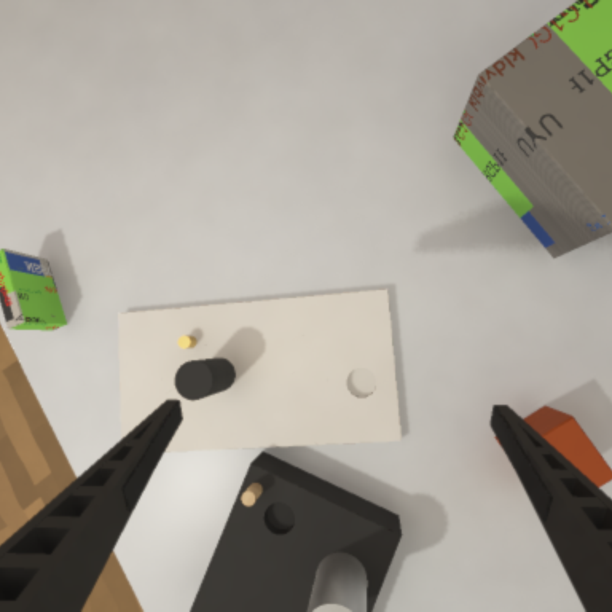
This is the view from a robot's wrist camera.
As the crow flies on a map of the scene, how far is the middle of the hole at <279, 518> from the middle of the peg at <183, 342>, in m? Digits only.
0.13

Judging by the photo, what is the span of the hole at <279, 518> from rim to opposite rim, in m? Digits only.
0.02

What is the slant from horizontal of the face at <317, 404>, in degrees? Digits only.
0

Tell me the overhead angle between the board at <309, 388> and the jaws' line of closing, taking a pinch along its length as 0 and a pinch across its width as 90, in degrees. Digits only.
5

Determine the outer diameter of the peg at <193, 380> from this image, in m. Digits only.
0.02

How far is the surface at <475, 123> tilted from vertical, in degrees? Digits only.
0

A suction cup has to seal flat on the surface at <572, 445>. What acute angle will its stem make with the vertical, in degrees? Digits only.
0

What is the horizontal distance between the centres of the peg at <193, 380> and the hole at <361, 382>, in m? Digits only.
0.10

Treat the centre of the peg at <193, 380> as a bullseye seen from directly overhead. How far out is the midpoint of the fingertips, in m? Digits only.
0.09

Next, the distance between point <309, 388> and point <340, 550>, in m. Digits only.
0.10

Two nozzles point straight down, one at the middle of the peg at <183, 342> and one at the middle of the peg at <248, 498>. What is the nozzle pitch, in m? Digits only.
0.11

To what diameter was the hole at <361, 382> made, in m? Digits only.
0.02

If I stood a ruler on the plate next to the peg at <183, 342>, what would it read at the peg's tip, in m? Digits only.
0.01

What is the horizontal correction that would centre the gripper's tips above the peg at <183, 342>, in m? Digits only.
0.12

